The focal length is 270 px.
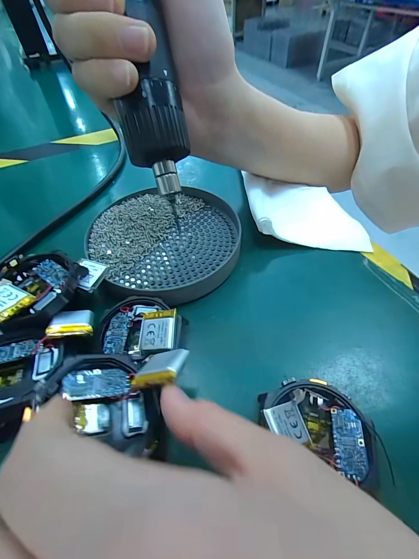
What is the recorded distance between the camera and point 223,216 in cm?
23.0

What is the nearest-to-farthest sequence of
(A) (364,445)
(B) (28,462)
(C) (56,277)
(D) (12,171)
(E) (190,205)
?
(B) (28,462), (A) (364,445), (C) (56,277), (E) (190,205), (D) (12,171)

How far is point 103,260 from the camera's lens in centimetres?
19.7

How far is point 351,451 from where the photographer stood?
4.76 inches

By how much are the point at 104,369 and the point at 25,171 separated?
1.033 ft

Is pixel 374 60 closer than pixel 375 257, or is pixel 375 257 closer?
pixel 375 257

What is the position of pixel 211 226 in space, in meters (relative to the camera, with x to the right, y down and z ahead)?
(0.002, -0.043, 0.223)

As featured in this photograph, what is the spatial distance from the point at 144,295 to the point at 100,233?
2.86 inches

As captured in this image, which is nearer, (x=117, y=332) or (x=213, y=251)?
(x=117, y=332)

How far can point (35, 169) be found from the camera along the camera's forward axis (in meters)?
0.332

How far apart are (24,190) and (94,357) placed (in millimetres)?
317

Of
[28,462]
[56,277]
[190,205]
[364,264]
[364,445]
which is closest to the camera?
[28,462]

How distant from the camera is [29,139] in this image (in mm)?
787

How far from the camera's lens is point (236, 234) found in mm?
216

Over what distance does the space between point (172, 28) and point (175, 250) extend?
125 mm

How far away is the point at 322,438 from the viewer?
131 mm

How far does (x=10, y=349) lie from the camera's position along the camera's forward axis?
0.453 feet

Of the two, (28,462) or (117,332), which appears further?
(117,332)

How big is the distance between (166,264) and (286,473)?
15.1 cm

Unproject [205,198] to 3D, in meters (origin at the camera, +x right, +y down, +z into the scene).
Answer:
(-0.003, -0.071, 0.239)

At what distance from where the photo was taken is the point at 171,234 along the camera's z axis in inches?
8.55

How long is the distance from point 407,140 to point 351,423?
0.233 meters

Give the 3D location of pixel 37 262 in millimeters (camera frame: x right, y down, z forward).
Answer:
(-108, -11, 171)
